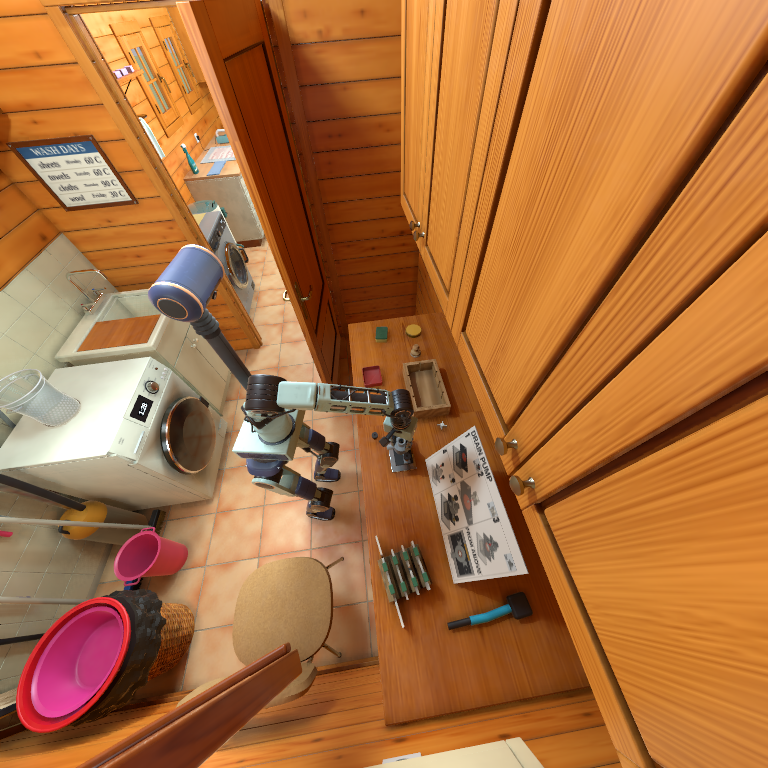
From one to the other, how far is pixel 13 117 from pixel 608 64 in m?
2.53

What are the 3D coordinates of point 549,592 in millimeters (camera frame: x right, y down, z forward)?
(527, 664, 899)

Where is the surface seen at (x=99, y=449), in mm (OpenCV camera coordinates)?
(-1315, 303, 1305)

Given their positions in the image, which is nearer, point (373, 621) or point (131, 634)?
point (131, 634)

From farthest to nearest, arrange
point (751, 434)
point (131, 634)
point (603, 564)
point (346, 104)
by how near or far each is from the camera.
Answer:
point (346, 104), point (131, 634), point (603, 564), point (751, 434)

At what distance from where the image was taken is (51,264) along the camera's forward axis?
1709mm

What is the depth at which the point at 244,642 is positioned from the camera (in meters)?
1.17

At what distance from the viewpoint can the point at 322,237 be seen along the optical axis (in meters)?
2.03

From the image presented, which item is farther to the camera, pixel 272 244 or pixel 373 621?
pixel 373 621

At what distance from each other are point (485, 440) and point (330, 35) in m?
1.98

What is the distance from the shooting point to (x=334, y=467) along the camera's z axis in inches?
82.04

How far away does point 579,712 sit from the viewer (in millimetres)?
676

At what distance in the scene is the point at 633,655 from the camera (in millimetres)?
285

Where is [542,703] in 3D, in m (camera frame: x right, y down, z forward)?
(0.420, 0.846, 0.748)

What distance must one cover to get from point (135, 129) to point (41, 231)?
0.88 meters

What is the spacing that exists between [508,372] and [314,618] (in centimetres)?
136.0

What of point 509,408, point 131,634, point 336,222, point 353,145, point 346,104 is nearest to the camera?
point 509,408

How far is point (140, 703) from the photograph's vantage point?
53.40 inches

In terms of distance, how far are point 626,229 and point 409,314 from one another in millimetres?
2571

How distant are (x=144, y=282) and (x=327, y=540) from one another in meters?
2.31

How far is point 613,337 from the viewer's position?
0.836 ft

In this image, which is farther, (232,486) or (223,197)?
(223,197)

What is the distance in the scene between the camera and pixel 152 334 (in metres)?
1.72
